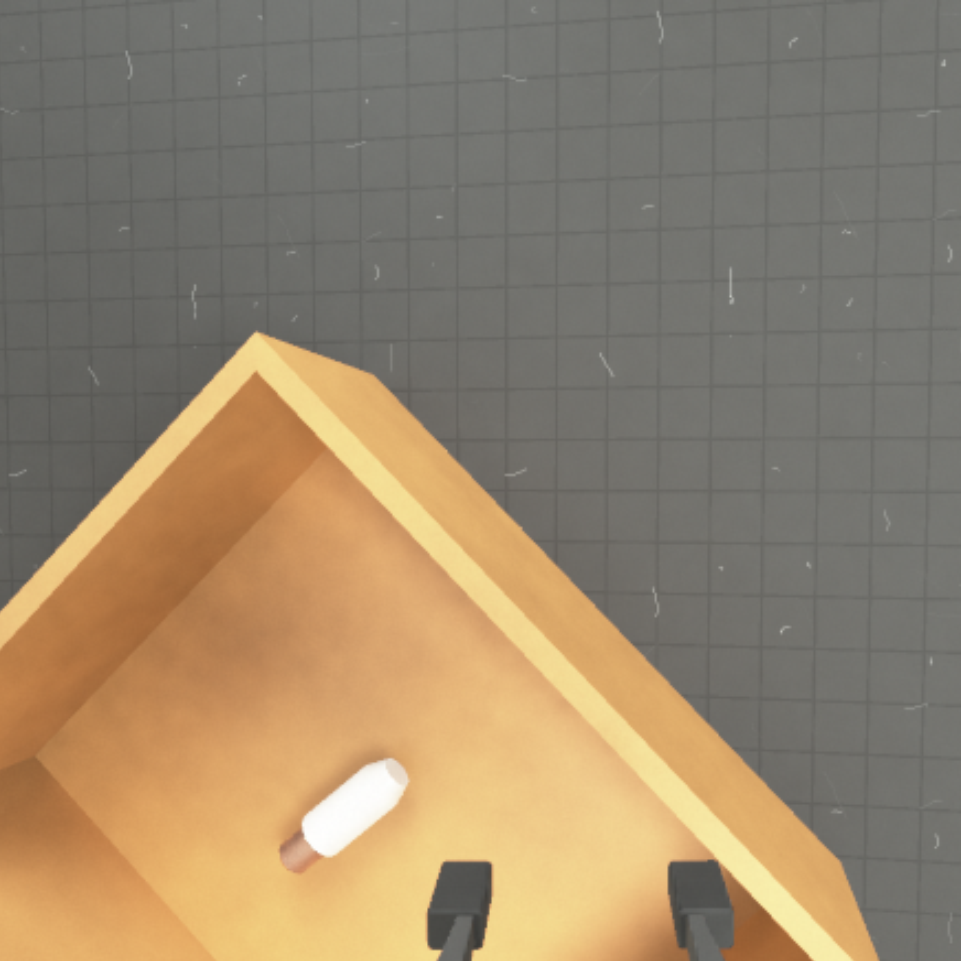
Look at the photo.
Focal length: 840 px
To be in line with pixel [371, 384], the fingertips should slide 0.06 m to the left.
The lateral offset of the plug from the gripper fingertips is 0.07 m to the left.
For the fingers to line up with the bin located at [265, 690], the hand should shift 0.10 m to the left.
